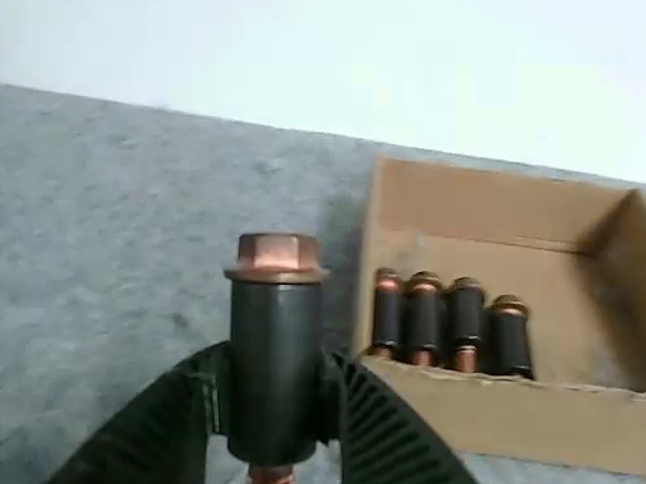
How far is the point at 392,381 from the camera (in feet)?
0.69

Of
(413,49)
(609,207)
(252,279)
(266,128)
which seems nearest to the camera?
(252,279)

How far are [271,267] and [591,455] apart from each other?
181mm

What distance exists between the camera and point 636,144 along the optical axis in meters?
0.43

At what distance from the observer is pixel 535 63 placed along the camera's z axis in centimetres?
40.8

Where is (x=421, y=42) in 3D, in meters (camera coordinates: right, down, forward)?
(0.070, -0.141, 0.412)

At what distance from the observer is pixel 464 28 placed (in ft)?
1.32

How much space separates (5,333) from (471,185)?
10.04 inches

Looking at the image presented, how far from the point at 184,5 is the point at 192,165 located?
0.12 m

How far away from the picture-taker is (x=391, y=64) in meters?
0.42

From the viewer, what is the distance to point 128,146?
0.44 metres

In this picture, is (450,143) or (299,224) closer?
(299,224)

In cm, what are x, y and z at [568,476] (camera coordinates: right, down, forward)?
(9.9, 9.4, 23.4)

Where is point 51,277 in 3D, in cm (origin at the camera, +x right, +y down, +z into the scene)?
(-14.6, 1.9, 30.5)

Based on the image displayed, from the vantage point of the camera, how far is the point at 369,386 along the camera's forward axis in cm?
11.0

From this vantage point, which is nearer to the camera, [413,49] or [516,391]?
[516,391]

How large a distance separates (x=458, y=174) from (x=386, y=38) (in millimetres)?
139

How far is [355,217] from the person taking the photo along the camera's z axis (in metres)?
0.38

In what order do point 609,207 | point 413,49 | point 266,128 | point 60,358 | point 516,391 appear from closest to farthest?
1. point 516,391
2. point 60,358
3. point 609,207
4. point 413,49
5. point 266,128

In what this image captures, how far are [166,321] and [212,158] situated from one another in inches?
7.07

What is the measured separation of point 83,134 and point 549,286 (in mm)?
355

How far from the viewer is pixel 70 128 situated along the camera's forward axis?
0.46 meters

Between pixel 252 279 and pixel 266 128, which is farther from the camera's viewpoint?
pixel 266 128
